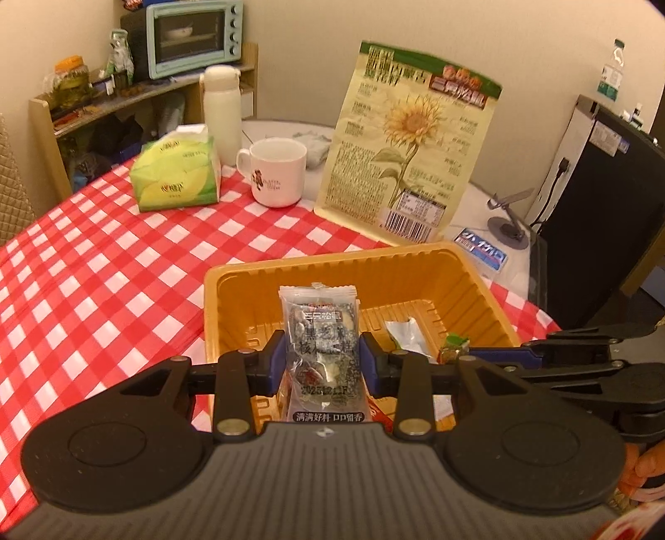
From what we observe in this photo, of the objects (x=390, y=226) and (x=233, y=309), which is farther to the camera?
(x=390, y=226)

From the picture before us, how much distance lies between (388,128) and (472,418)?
0.390m

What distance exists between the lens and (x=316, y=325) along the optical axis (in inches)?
5.91

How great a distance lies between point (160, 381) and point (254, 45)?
1.433 m

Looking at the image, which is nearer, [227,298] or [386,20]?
[227,298]

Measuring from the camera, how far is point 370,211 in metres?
0.428

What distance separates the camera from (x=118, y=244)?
378 millimetres

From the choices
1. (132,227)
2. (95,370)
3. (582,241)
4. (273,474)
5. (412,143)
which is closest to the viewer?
(273,474)

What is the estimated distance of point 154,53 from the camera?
80.6 cm

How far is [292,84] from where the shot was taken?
114.3cm

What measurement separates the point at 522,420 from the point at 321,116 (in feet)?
4.231

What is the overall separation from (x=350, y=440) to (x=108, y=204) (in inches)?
22.24

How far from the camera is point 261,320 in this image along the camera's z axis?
316 millimetres

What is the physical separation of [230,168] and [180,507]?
559mm

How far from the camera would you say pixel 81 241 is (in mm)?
373

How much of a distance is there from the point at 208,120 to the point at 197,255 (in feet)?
0.891

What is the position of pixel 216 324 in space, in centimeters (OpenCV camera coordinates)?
(-8.9, 5.0, 24.1)

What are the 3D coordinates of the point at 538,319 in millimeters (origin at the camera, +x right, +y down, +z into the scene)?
(300, 80, 356)

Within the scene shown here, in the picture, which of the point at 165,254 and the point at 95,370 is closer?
the point at 95,370

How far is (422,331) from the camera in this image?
13.11 inches

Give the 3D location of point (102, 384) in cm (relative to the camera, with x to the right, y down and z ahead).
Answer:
(-22.8, 12.5, 23.9)

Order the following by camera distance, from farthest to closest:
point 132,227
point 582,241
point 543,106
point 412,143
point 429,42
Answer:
point 429,42 → point 543,106 → point 582,241 → point 132,227 → point 412,143

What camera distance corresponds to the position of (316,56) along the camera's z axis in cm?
101.3
